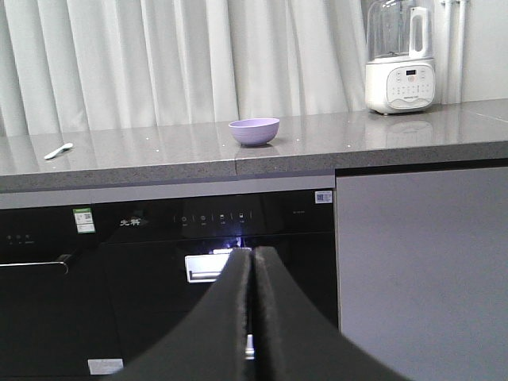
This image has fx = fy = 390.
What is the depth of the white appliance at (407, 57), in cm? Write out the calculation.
True size ≈ 21.5 cm
Endpoints: (368, 57), (432, 57)
Apparent size = 432 − 368 = 64 px
Depth = focal length × true size ÷ apparent size = 390 × 21.5 ÷ 64 = 131.0 cm
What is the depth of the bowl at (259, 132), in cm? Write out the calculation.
True size ≈ 11.4 cm
Endpoints: (231, 132), (276, 132)
Apparent size = 276 − 231 = 45 px
Depth = focal length × true size ÷ apparent size = 390 × 11.4 ÷ 45 = 98.8 cm
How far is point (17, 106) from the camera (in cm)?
159.6
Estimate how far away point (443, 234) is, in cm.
91.9
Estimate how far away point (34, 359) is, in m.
1.115
